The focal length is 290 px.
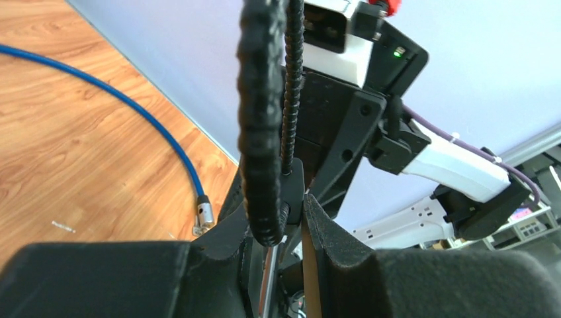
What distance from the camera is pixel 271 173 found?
2.44 inches

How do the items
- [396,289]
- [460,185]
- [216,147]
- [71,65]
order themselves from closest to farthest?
[396,289] < [460,185] < [71,65] < [216,147]

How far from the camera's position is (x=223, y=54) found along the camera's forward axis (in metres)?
0.679

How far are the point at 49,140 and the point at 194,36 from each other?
40.2 cm

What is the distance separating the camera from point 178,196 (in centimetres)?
50.3

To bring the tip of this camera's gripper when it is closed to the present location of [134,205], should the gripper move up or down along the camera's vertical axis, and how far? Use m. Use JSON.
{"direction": "down", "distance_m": 0.047}

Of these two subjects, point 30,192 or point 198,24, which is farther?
point 198,24

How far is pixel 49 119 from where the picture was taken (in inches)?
15.60

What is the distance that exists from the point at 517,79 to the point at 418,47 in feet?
1.888

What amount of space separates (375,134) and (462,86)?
0.511 m

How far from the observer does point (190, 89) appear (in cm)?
72.5

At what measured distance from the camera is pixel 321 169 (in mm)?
195

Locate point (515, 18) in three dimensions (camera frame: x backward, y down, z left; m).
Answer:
(-0.589, -0.299, -0.479)

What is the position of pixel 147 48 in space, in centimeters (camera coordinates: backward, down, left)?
(-68.2, -27.2, 33.3)

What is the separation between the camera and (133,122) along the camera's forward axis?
521 mm

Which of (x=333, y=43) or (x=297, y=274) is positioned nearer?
(x=333, y=43)

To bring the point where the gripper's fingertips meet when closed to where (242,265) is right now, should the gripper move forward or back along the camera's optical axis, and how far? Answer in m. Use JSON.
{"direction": "back", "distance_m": 0.072}

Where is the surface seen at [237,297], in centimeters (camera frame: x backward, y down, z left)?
(-7.2, 3.4, 1.2)

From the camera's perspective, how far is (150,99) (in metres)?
0.600

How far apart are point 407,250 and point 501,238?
16.935 feet

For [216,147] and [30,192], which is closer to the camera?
[30,192]

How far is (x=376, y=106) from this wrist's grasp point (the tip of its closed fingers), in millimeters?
91

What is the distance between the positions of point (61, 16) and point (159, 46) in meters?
0.190

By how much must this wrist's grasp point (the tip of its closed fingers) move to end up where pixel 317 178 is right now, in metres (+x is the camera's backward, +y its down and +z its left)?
(-0.045, -0.007, -0.022)

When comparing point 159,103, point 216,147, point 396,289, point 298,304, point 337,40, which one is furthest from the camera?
point 216,147

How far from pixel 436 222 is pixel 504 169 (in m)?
0.125

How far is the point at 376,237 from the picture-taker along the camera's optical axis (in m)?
0.500
